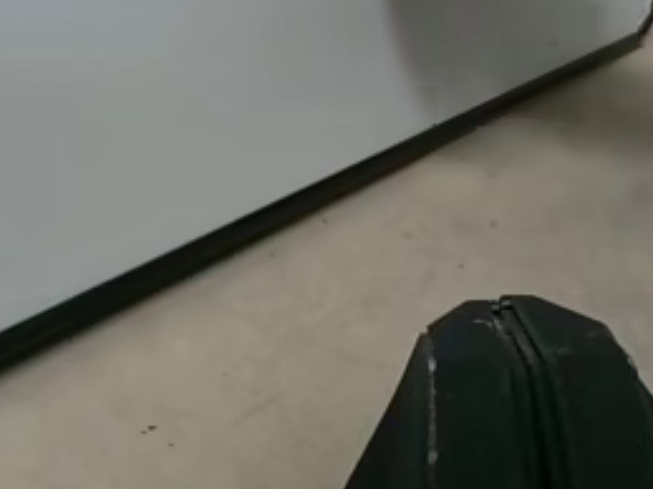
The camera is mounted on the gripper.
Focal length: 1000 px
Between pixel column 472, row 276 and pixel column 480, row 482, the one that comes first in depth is pixel column 480, row 482.
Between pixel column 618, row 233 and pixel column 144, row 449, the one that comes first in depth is pixel column 144, row 449.
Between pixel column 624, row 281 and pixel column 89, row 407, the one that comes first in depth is pixel column 89, row 407.
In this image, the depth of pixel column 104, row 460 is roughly 15.7 centimeters.
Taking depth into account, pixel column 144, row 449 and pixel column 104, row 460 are 0.6 centimeters apart.
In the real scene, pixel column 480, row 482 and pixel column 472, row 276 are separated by 13.1 centimeters, point to point.
